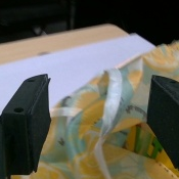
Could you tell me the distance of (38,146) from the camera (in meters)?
0.082

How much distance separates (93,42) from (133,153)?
329mm

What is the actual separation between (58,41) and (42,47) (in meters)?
0.046

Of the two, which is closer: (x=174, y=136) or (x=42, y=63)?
(x=174, y=136)

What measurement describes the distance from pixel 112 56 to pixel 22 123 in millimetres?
392

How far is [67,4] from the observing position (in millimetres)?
1204

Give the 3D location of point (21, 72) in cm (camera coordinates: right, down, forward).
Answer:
(-11.3, -2.9, 36.4)

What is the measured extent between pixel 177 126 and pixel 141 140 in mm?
135

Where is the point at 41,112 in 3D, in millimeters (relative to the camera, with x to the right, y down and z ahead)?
(-18, 9, 85)

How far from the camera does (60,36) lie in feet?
1.646

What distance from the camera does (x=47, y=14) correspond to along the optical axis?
1.105 metres

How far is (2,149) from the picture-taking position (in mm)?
60

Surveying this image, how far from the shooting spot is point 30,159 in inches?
2.99

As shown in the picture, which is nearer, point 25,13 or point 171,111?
point 171,111

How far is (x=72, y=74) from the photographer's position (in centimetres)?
38.4

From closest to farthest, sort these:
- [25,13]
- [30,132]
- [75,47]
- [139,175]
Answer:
1. [30,132]
2. [139,175]
3. [75,47]
4. [25,13]

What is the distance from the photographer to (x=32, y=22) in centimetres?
108.0
